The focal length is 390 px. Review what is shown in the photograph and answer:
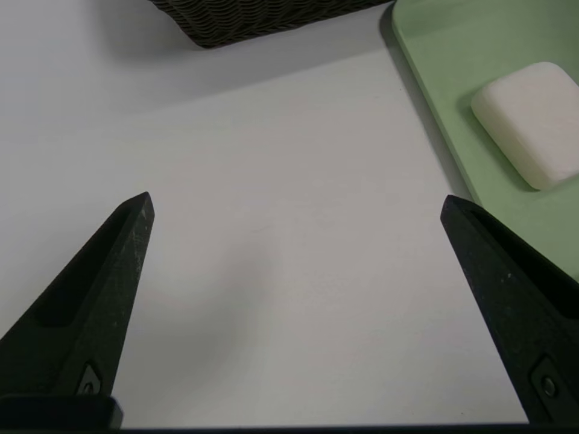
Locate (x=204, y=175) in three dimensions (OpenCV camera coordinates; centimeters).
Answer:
(-6.7, -3.3, 30.5)

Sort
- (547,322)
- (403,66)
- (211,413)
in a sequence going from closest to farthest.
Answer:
(547,322) < (211,413) < (403,66)

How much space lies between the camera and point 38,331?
0.069 m

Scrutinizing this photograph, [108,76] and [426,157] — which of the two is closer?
[426,157]

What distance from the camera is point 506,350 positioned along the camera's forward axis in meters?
0.094

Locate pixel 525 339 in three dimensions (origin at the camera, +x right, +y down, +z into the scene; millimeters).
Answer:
(51, 27, 87)

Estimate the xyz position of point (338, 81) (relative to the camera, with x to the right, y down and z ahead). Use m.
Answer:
(0.041, -0.114, 0.328)

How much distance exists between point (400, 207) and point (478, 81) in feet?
0.422

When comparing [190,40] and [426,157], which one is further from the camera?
[190,40]

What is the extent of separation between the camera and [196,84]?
337 mm

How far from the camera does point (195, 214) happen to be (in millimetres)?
293

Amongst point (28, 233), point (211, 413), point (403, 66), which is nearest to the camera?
point (211, 413)

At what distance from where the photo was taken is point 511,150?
0.279 m

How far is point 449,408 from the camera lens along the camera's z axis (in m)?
0.239

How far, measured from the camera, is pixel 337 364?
0.822ft

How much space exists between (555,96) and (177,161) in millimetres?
279

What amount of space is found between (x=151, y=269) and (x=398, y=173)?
0.197 metres

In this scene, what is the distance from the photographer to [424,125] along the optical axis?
0.309 metres

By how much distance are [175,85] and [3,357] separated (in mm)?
313

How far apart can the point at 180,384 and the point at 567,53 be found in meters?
0.388

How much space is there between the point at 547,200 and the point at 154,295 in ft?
0.936

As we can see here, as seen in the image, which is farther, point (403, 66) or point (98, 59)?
point (98, 59)

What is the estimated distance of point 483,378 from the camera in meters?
0.243
